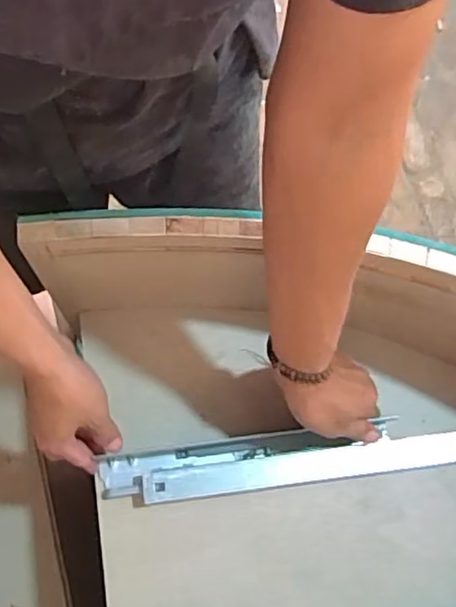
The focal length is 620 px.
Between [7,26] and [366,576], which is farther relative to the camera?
[366,576]

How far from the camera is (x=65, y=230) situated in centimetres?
49.5

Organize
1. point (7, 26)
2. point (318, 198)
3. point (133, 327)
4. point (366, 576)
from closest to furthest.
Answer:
point (7, 26), point (318, 198), point (366, 576), point (133, 327)

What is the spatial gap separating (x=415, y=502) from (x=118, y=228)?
0.41m

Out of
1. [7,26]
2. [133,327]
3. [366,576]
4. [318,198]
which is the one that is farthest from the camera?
[133,327]

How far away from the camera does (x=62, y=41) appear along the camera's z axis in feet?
1.03

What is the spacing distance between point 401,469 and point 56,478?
0.49 metres

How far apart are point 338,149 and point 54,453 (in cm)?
37.0

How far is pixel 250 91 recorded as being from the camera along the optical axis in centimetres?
55.5

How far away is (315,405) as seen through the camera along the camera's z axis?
21.07 inches

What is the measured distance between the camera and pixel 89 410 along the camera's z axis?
52.8 cm

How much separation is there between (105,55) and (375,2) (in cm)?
16.5

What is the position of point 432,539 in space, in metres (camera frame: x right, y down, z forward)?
(0.200, 0.232, 0.631)

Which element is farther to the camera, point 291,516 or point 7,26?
point 291,516

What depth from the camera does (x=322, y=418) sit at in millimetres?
546

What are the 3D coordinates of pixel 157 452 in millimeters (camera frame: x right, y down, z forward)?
(-73, 153, 636)

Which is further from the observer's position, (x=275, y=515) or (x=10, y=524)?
(x=10, y=524)

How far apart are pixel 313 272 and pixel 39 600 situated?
677 millimetres

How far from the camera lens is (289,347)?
47.7 cm

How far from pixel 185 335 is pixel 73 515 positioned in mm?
383

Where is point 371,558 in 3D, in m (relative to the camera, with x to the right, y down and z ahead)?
(0.137, 0.245, 0.614)

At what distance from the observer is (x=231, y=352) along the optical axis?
67.3 centimetres

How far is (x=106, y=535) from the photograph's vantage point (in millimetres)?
616
